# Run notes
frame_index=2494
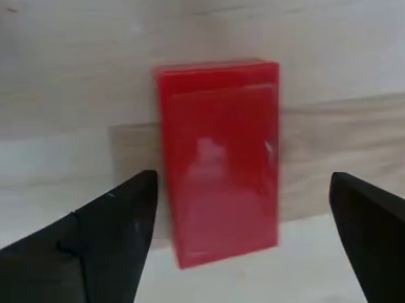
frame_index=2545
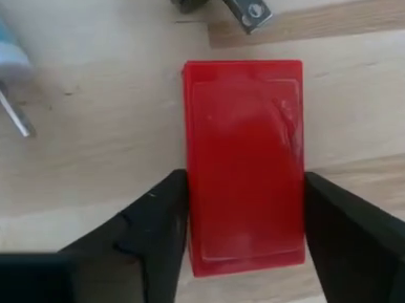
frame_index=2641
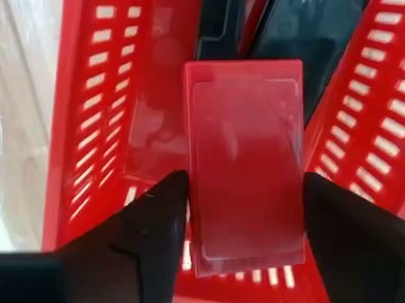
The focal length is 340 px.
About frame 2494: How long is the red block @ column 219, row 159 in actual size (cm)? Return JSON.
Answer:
{"estimate_cm": 5.8}
